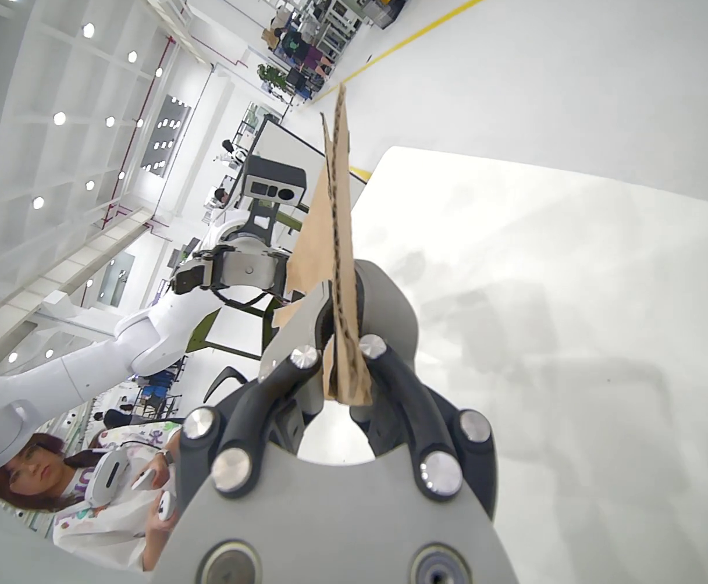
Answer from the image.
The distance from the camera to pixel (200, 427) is seven centimetres.
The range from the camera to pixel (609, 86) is seventy-five centimetres.
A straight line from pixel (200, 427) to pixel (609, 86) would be one hundred twenty-seven centimetres long.
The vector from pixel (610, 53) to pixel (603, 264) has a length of one hundred thirteen centimetres.
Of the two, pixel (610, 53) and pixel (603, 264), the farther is pixel (610, 53).
